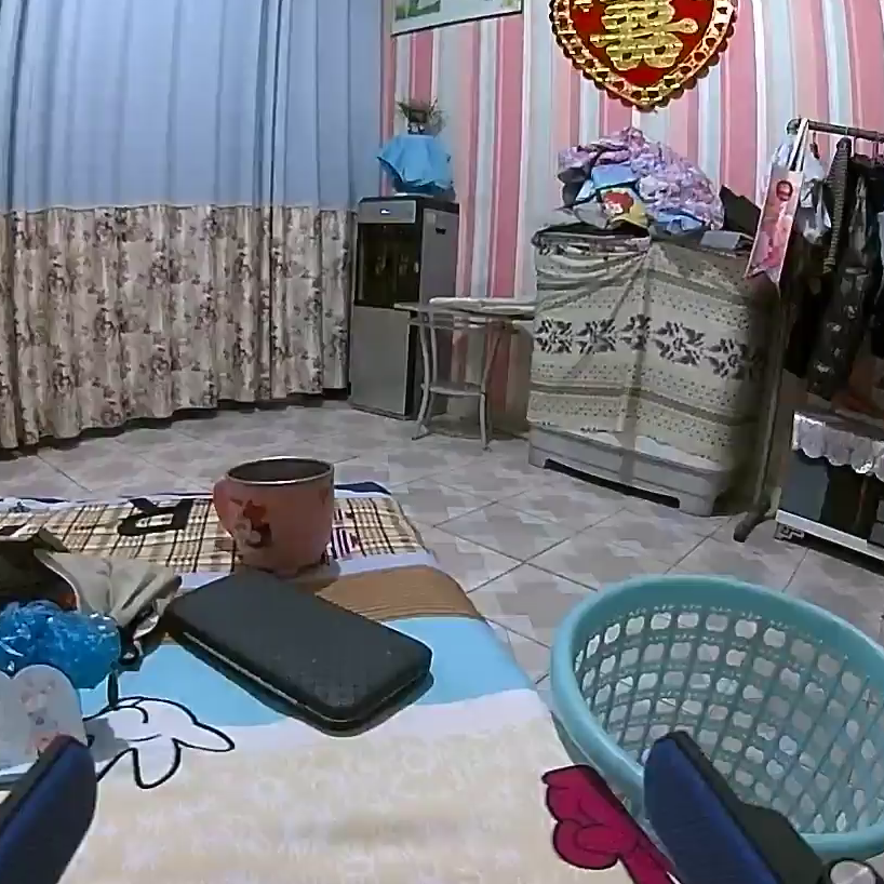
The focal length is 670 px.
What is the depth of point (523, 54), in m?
2.316
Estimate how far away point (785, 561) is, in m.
1.685
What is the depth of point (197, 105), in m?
2.311
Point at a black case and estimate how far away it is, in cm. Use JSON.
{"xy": [305, 647], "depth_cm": 36.1}
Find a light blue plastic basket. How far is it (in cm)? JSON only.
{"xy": [753, 697], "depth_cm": 42.6}
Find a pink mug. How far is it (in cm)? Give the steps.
Position in the image: (276, 512)
Edges: (219, 522), (334, 522)
Apparent size = 334 − 219 = 115 px
Physical size ≈ 8.2 cm
Depth = focal length × physical size / apparent size = 670 × 8.2 / 115 = 47.8 cm
